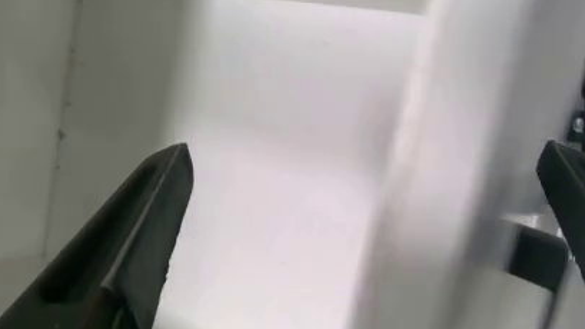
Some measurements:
- what depth is the point at (309, 33) at
- 0.328 metres
- what depth is the point at (52, 179) at
- 0.498 metres
- what depth is the point at (275, 27) at
- 0.345 metres
- what depth is the point at (315, 309) at
- 0.326 metres
